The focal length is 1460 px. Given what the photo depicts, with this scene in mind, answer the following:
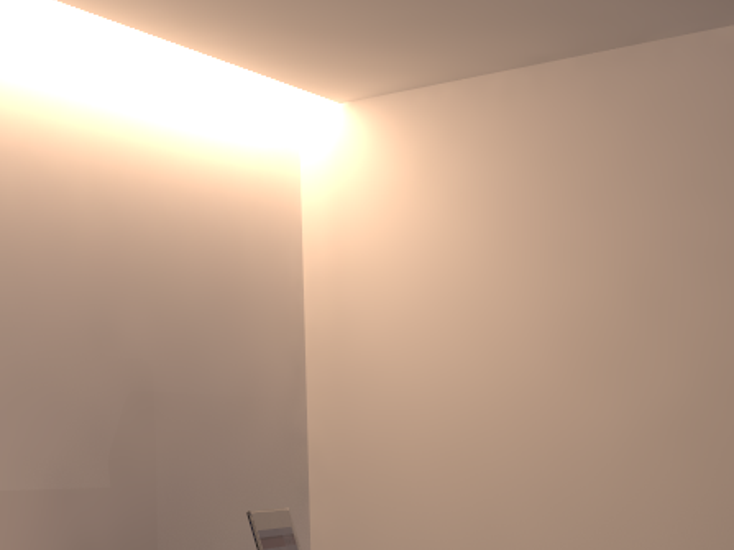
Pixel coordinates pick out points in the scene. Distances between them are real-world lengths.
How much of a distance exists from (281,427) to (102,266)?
882 millimetres

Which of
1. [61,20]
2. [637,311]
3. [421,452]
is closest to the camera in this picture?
[61,20]

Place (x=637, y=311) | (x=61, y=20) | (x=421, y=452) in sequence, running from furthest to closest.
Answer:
(x=421, y=452) > (x=637, y=311) > (x=61, y=20)

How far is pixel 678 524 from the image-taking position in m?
3.80

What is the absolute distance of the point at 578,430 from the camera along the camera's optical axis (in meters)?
3.97

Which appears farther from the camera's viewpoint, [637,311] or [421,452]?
[421,452]

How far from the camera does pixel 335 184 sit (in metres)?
4.46

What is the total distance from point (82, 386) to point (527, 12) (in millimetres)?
1437

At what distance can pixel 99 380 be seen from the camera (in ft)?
11.9

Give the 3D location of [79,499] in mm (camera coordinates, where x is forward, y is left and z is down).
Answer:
(3528, 709, 554)

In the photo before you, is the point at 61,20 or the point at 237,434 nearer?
the point at 61,20

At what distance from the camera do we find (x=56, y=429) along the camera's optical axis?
11.4 feet

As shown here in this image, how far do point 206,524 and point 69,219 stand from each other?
0.94m

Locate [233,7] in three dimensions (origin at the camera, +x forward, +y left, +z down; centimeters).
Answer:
(354, 32, -64)

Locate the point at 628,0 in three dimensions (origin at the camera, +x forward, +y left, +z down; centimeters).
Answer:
(363, -62, -66)

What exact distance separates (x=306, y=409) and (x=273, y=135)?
836mm

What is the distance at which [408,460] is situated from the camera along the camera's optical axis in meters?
4.23

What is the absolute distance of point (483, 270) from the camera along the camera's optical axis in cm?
417

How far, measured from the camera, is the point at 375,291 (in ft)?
14.3

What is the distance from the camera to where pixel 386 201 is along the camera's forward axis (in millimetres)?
4357

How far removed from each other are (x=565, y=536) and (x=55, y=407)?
143 cm

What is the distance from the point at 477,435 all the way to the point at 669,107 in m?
1.03

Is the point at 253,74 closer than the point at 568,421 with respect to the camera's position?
No
